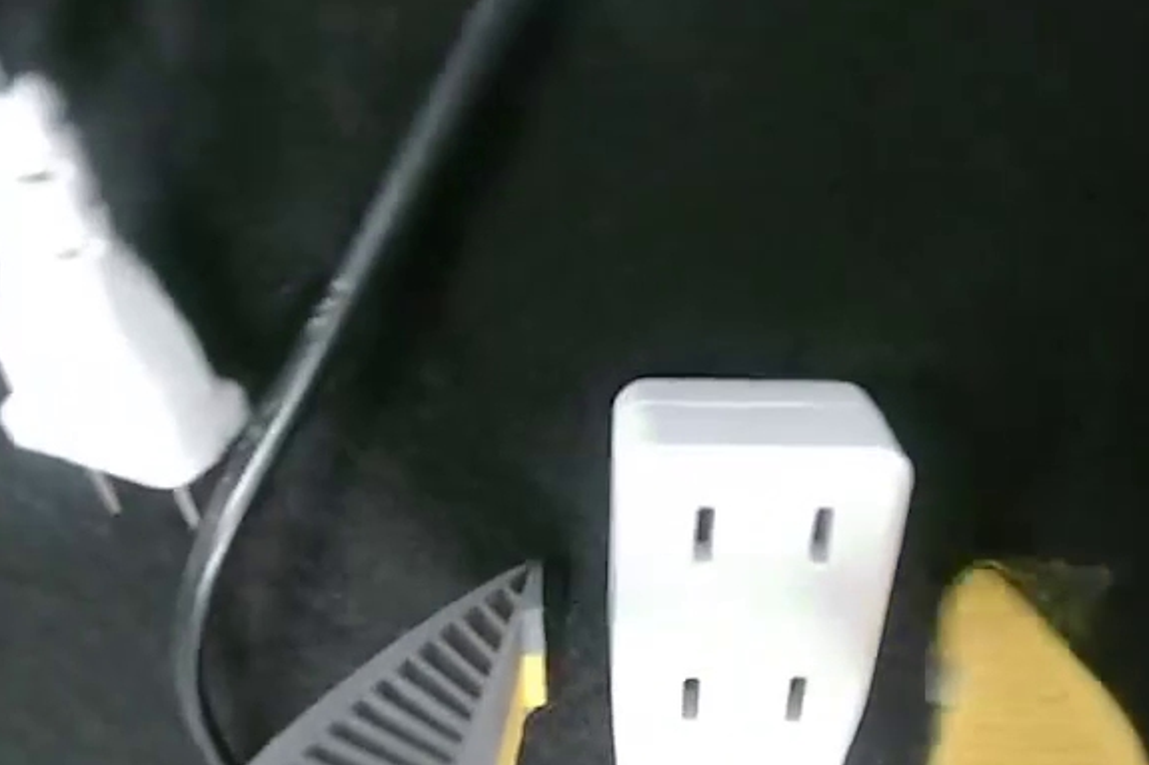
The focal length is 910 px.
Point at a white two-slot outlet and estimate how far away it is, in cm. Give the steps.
Pixel: (762, 492)
Opposite edges: (609, 591), (887, 596)
Span in the image = sqrt((887 - 609)**2 + (596 - 591)**2) = 278 px
Actual span ~ 3.0 cm
Distance from the camera = focal length * actual span / span in the image = 910 * 3.0 / 278 = 9.8 cm
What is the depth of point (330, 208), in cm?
10.0
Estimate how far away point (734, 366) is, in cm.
10.8
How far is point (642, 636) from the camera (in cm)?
10.1
